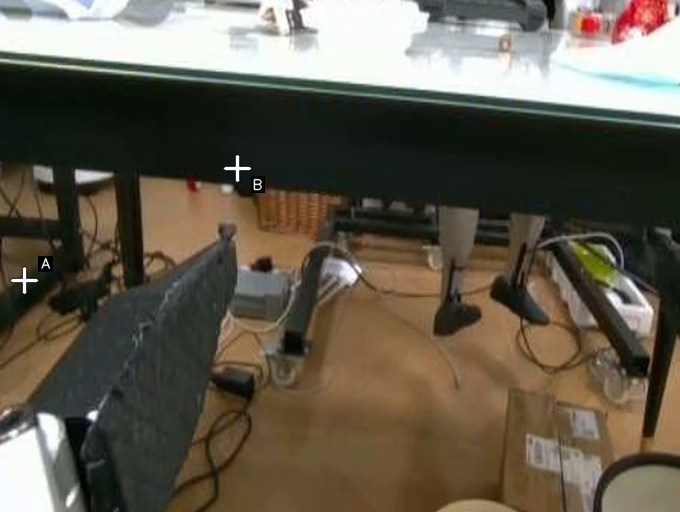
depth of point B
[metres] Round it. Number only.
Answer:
0.3
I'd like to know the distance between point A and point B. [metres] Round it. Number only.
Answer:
1.7
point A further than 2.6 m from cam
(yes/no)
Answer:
no
